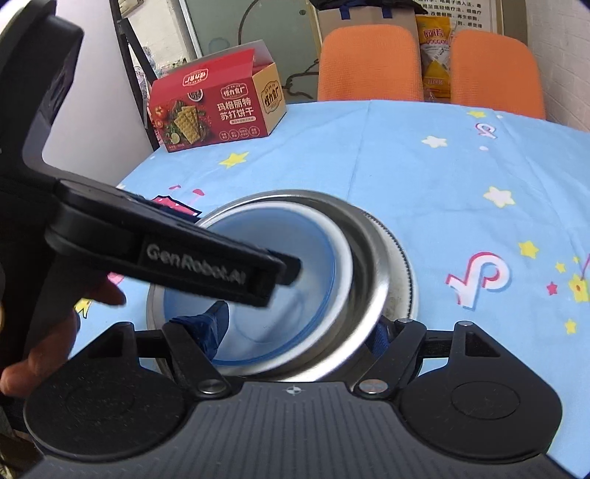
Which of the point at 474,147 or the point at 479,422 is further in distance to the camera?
the point at 474,147

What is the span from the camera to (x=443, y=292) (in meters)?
0.184

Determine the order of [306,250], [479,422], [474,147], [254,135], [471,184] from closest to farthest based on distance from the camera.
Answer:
[479,422] < [306,250] < [471,184] < [474,147] < [254,135]

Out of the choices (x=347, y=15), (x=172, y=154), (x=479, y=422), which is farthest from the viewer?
(x=347, y=15)

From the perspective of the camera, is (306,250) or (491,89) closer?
(306,250)

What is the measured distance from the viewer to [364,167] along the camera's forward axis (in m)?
0.321

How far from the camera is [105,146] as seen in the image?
0.586 m

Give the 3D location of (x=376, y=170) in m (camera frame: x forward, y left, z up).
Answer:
(0.312, -0.097, 0.083)

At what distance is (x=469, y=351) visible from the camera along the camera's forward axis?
7.4 cm

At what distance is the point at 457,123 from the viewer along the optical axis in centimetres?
37.0

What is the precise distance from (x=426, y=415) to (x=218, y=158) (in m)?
0.446

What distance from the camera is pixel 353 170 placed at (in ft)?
1.046

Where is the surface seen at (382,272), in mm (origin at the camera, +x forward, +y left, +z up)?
(123, -41, -15)

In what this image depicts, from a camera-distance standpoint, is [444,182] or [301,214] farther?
[444,182]

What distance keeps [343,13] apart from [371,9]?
129 mm

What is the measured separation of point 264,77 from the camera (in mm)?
416

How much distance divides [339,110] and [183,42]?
1638 mm

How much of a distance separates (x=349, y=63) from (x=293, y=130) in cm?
59.3

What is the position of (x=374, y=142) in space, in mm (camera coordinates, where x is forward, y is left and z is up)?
(362, -113, 138)

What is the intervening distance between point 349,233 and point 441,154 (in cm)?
25.4

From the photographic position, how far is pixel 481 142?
1.045 feet

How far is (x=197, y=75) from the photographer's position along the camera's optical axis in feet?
1.326

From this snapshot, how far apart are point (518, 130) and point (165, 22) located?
2.063 meters
